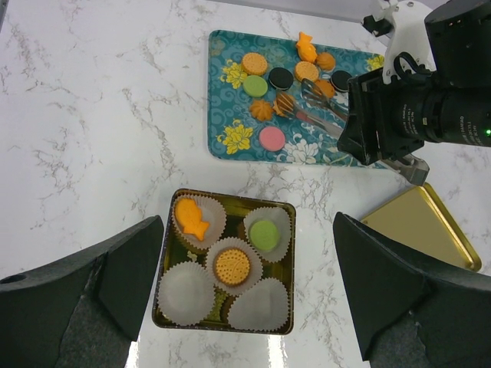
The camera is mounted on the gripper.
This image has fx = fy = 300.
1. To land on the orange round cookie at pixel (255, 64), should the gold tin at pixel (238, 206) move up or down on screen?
up
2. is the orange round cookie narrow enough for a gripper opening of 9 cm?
yes
